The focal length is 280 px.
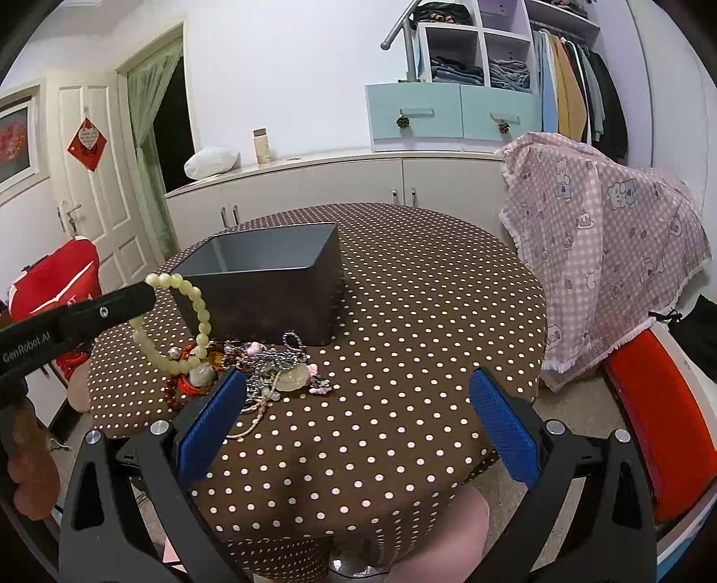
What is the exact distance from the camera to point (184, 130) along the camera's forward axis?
1.56 meters

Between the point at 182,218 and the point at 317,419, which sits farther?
the point at 182,218

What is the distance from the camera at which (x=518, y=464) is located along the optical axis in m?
0.06

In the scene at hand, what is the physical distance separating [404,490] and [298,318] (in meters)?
0.13

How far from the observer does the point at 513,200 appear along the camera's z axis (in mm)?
886

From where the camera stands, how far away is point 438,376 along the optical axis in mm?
174

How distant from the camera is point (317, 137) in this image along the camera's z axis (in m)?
1.30

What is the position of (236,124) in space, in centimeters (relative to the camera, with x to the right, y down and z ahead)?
(-70.0, -97.4, 127.5)

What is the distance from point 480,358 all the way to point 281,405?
0.464 ft

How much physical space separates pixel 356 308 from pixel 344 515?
173 mm

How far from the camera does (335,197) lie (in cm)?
102.0

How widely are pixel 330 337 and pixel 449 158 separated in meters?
0.92

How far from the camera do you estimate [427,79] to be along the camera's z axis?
818 millimetres

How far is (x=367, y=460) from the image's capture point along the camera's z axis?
0.425 ft

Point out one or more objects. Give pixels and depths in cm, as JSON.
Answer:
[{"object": "counter", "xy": [403, 359], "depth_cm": 19.1}]

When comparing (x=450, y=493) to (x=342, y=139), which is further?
(x=342, y=139)

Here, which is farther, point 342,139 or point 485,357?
point 342,139

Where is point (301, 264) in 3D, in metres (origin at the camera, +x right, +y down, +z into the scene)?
(-0.057, -0.029, 0.275)
